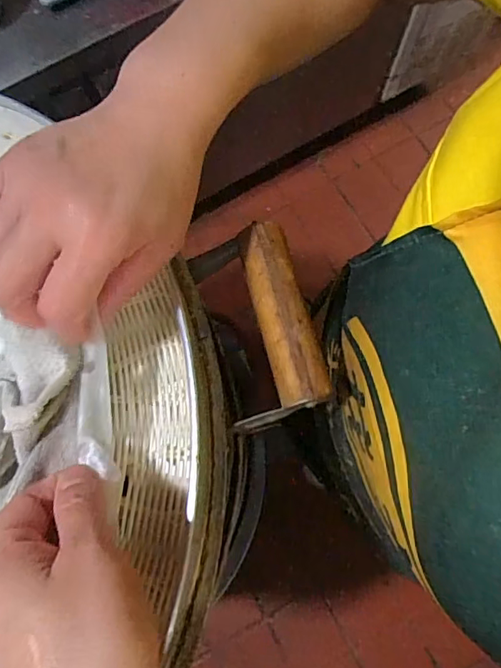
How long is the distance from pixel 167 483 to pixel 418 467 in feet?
0.427

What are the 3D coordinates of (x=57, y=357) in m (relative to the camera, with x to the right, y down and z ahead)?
(-0.099, 0.011, 0.253)

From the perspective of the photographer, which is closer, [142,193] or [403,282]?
[142,193]

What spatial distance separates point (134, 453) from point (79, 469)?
39 millimetres

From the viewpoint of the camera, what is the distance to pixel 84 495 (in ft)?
0.747

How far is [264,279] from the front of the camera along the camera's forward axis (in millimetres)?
289

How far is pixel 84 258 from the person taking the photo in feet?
0.687

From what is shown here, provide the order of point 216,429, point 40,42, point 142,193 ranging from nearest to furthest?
point 142,193 < point 216,429 < point 40,42

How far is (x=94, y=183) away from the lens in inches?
8.16

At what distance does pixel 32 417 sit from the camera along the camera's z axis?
239 millimetres

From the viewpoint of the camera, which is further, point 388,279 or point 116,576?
point 388,279

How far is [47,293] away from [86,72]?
0.656 metres

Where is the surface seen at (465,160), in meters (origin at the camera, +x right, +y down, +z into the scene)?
(0.091, -0.075, 0.211)

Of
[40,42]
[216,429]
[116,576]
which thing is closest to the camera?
[116,576]

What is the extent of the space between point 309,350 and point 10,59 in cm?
70.6

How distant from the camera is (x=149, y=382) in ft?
0.971

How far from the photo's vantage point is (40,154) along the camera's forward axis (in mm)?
212

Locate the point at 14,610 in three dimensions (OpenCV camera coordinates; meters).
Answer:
(-0.085, 0.098, 0.185)

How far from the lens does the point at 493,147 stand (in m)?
0.199

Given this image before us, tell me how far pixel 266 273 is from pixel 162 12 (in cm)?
63.8

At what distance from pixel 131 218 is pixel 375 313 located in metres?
0.135

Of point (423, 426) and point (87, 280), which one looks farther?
point (423, 426)

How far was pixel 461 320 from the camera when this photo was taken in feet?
0.725
